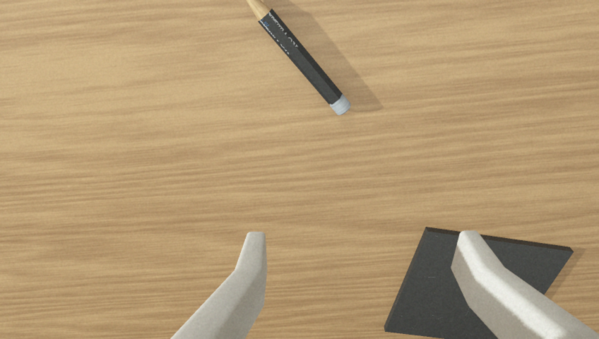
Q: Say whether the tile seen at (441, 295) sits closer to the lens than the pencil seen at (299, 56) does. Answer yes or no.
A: No.
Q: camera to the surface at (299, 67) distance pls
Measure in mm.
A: The depth is 217 millimetres.
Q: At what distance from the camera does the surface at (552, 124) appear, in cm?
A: Approximately 24.1 centimetres.
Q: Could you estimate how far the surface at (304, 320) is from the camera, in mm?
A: 333 millimetres.
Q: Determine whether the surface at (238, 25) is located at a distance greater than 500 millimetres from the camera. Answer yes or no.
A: No.
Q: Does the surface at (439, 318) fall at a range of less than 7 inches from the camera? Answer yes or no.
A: No.
